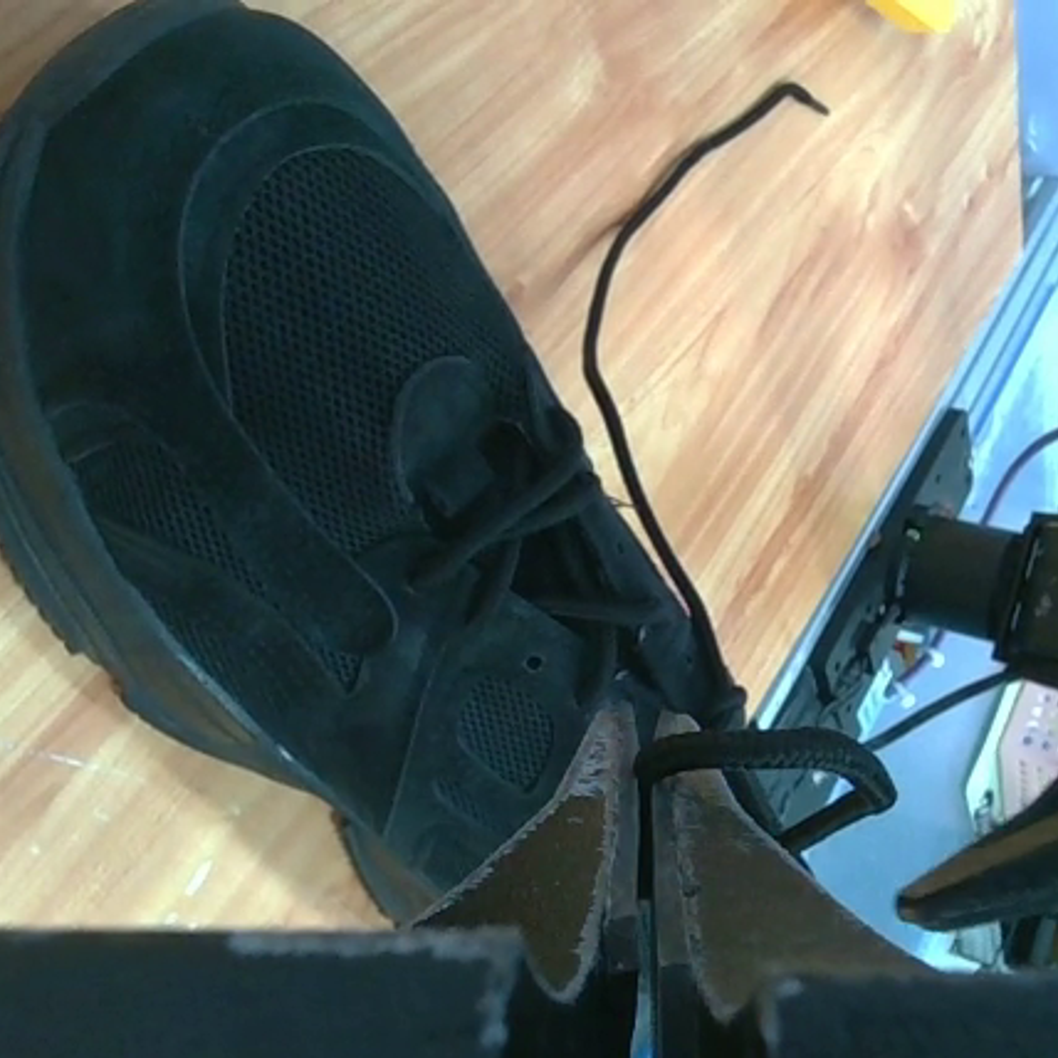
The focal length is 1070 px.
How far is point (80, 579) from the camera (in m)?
0.20
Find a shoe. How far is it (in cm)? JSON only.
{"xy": [307, 525], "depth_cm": 18.7}
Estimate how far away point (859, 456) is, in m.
0.54
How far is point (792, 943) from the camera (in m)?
0.07
